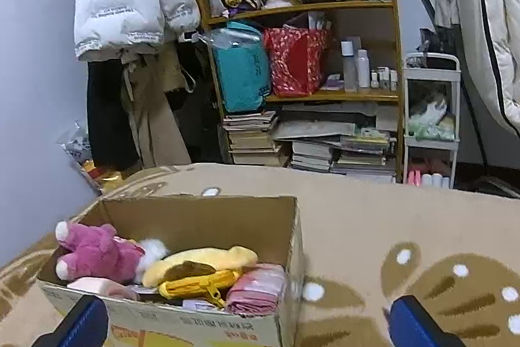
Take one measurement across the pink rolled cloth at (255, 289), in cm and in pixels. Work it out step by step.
Real size ≈ 4.8 cm
Endpoints: (229, 289), (284, 289)
Apparent size = 284 − 229 = 55 px
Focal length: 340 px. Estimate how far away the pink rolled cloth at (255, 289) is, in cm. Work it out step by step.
Depth = focal length × real size / apparent size = 340 × 4.8 / 55 = 29.7 cm
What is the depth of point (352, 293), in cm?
35.2
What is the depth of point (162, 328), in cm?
25.6
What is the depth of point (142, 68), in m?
1.152
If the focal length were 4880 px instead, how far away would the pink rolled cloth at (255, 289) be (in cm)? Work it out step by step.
Depth = focal length × real size / apparent size = 4880 × 4.8 / 55 = 425.9 cm
